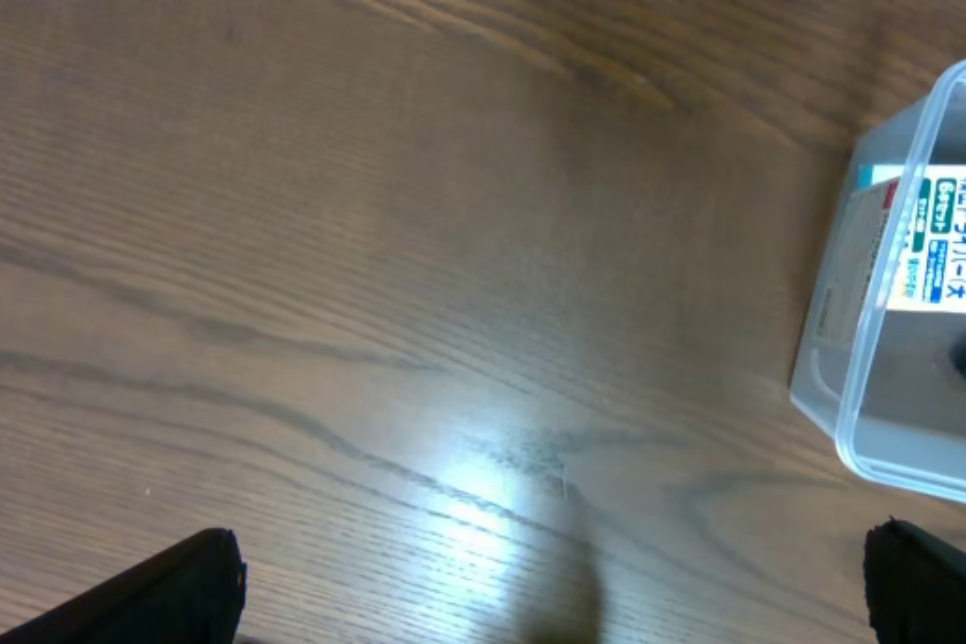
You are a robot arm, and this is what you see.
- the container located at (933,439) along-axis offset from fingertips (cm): 23.0
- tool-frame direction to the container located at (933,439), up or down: down
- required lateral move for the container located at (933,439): right
